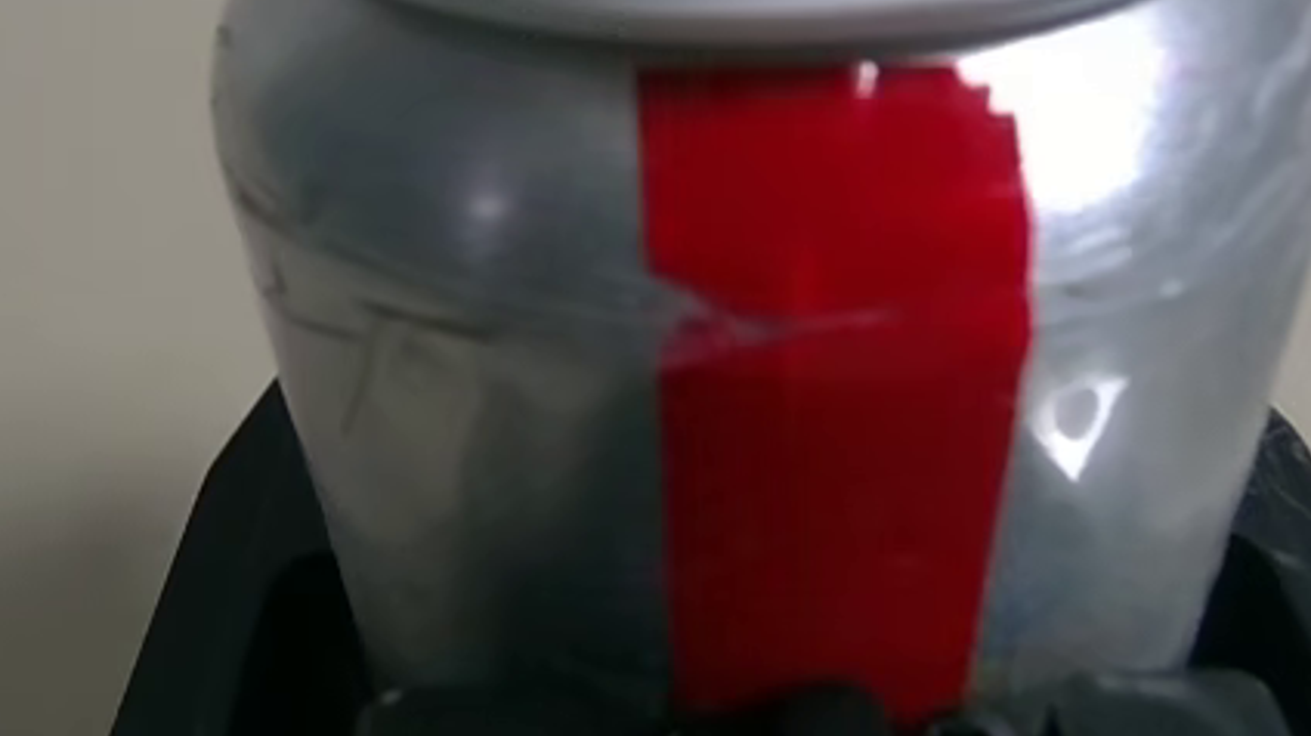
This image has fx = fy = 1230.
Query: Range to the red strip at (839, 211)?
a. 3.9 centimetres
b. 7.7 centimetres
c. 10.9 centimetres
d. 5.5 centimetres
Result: d
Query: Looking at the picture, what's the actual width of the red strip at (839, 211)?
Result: 1.7 centimetres
